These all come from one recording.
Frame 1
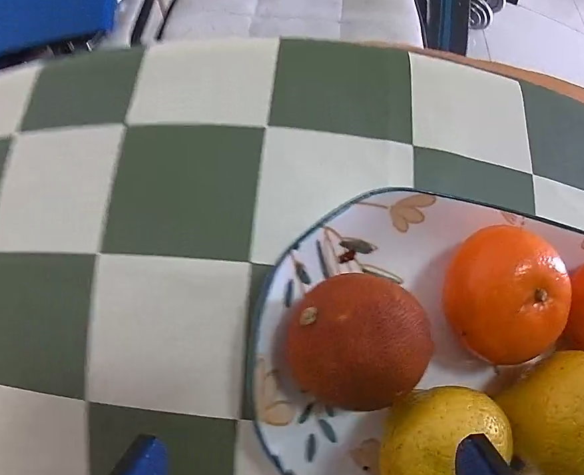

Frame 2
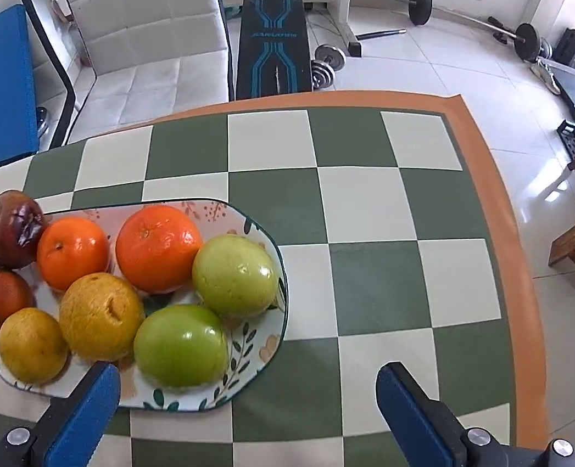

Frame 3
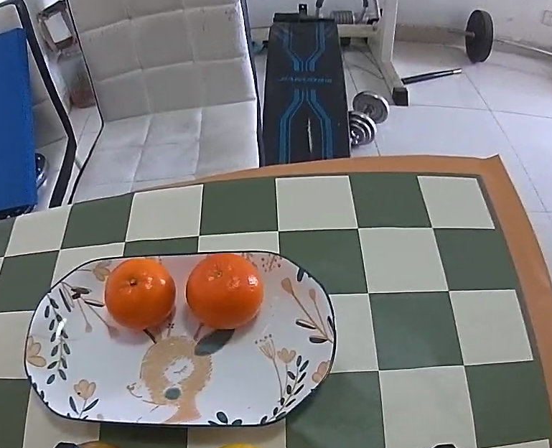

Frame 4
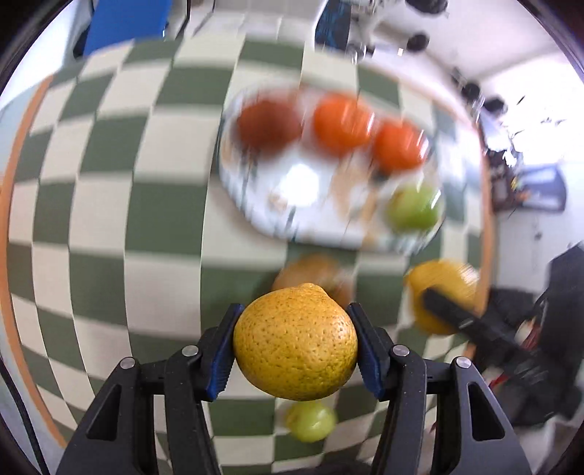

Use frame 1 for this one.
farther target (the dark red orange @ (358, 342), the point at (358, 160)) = The point at (358, 160).
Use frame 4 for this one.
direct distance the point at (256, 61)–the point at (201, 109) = 10 centimeters.
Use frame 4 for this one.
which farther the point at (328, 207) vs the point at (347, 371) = The point at (328, 207).
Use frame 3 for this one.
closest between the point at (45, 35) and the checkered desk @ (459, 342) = The checkered desk @ (459, 342).
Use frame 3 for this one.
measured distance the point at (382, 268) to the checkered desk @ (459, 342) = 10 centimeters.
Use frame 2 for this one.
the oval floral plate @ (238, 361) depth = 22 centimeters.
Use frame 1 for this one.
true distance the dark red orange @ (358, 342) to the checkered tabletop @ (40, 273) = 17 centimeters.
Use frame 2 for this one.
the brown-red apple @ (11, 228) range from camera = 20 centimeters.
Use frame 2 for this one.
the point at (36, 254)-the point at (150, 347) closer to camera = The point at (150, 347).
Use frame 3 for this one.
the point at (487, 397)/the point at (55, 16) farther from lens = The point at (55, 16).
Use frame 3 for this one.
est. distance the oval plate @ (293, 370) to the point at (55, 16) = 194 centimeters.
